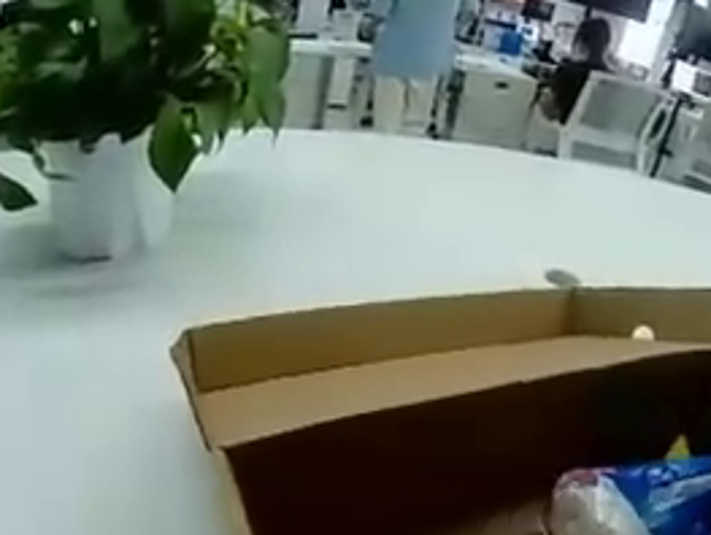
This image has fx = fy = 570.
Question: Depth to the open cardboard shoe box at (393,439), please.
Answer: 22.9 centimeters

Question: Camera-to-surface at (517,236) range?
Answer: 65.4 centimeters

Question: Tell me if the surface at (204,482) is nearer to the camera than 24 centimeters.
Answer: No

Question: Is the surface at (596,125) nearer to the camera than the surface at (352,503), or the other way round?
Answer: The surface at (352,503)

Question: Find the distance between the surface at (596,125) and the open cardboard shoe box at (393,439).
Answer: 265.6 centimeters

